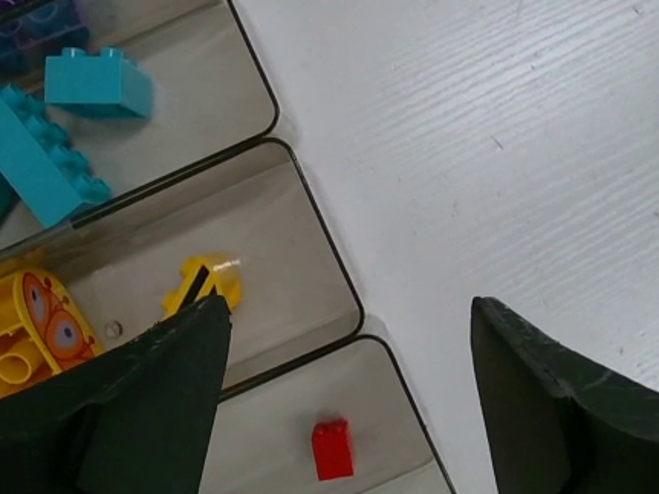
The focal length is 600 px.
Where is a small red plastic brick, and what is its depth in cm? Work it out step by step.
Location: (331, 435)
Edges: (328, 422), (337, 478)
Apparent size = sqrt((337 - 328)**2 + (478 - 422)**2) = 57 px
Actual size ~ 2.4 cm
Distance = focal length * actual size / apparent size = 600 * 2.4 / 57 = 25.3 cm
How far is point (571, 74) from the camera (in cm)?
27.1
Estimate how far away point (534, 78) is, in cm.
27.2
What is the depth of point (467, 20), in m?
0.272
